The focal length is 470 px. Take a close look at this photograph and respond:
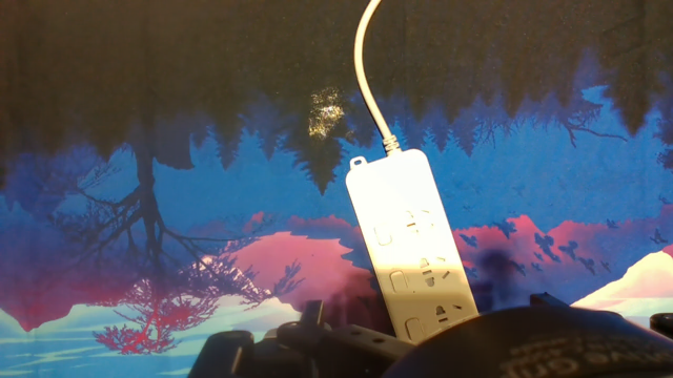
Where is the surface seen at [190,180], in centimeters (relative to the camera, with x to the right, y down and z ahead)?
(-13.7, -1.0, 42.9)

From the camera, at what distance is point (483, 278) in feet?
1.41

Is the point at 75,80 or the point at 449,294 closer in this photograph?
the point at 449,294

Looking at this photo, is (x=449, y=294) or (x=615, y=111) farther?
(x=615, y=111)

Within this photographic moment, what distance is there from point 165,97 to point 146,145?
0.05 meters

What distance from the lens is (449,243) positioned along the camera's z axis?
39.9cm

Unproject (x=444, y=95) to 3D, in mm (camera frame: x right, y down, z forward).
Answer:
(90, -86, 426)

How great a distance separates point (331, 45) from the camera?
425 mm

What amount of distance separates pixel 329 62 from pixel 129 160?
0.656ft

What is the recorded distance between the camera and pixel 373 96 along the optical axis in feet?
1.40

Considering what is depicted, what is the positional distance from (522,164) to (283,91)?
8.81 inches

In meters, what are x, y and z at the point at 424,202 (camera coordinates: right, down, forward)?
(0.068, 0.009, 0.399)

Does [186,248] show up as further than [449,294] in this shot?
Yes

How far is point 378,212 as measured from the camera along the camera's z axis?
401 millimetres

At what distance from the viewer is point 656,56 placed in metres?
0.42

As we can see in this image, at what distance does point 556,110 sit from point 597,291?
6.56 inches

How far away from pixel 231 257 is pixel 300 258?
62 millimetres

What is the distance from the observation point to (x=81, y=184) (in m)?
0.43

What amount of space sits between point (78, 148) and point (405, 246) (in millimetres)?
304

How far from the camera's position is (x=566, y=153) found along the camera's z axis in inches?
16.82

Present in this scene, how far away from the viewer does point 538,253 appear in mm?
430
